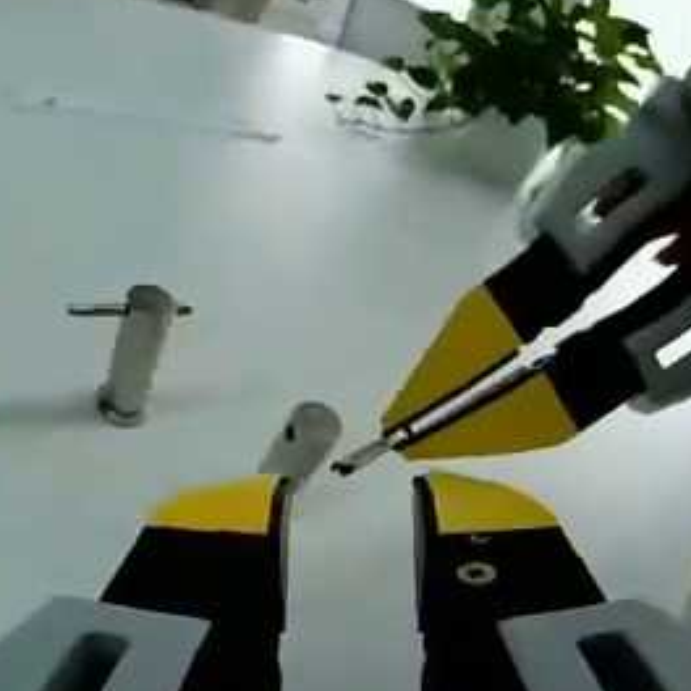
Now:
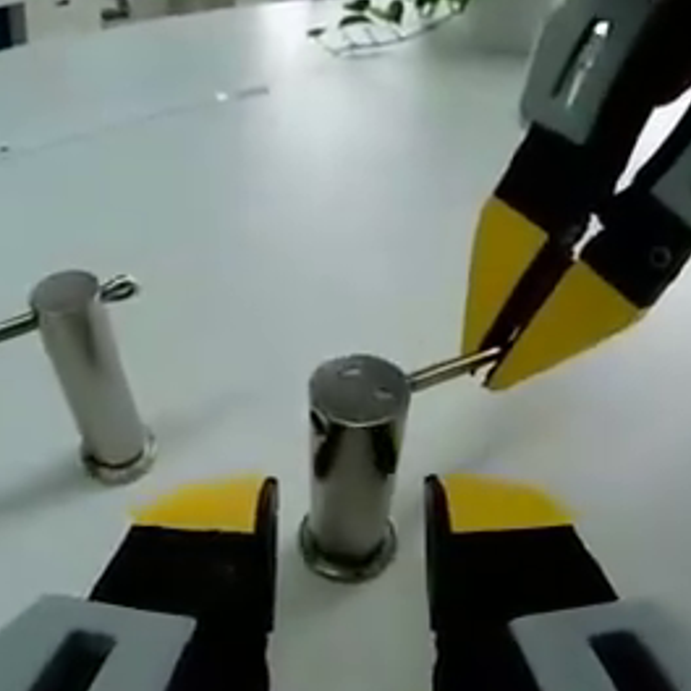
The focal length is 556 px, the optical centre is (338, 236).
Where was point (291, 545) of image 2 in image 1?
hidden
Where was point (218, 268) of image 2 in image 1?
[212, 291]
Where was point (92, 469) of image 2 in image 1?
[103, 409]
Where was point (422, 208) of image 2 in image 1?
[368, 298]
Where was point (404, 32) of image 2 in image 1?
[406, 127]
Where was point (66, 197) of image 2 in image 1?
[101, 178]
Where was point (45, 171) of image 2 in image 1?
[85, 143]
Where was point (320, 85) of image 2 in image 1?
[321, 151]
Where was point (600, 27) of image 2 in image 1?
moved
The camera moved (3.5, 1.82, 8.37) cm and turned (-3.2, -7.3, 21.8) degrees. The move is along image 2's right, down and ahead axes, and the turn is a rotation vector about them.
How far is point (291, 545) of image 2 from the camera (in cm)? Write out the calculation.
Match in image 1: hidden, so can't triangulate
Depth ≈ 13.4 cm
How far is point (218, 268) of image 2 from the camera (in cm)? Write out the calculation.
Match in image 1: (212, 291)
Lens distortion: small
Corrected for the turn = (212, 291) rotated by (3.2, 7.3, -21.8) degrees = (306, 288)
Disparity in x = 306 − 218 = 88 px
Pixels from centre = 306 − 338 = -32 px
Depth = (focal length × move right − pixels from centre × move ahead) ÷ disparity = (556 × 3.5 − (-32) × 8.37) ÷ 88 = (1946 − (-267.84)) ÷ 88 = 2213.84 ÷ 88 = 25.2 cm
